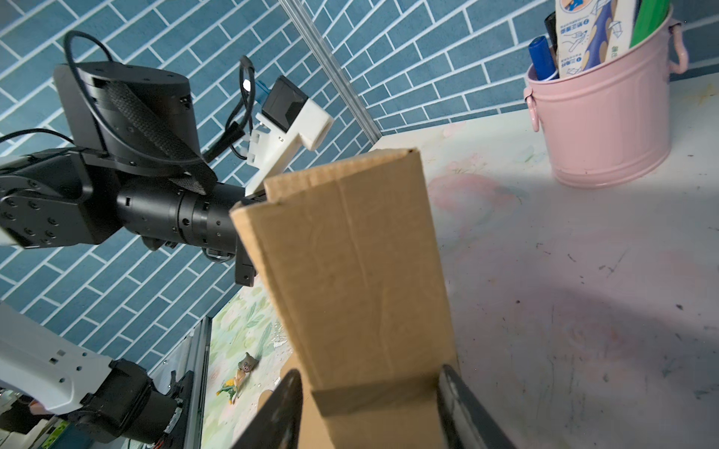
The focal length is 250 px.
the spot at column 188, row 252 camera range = 68 centimeters.
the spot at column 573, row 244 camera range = 24 centimeters.
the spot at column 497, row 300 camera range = 25 centimeters.
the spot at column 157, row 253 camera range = 65 centimeters.
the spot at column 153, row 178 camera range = 20 centimeters.
